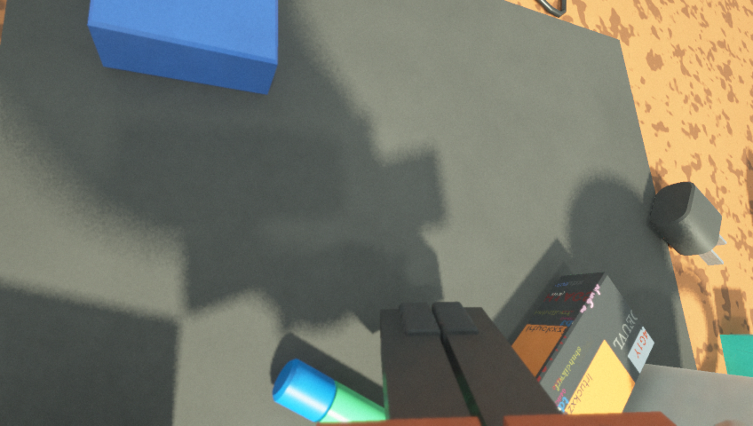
what's the in-plane offset to the charger at x=687, y=221 from the tool tip's line
(Unit: millimetres) right 130 / up 20
does the box at x=585, y=345 fall within 26 mm of gripper tips Nope.
How far should you strafe to line up with the block at x=190, y=40 in millimetres? left 61
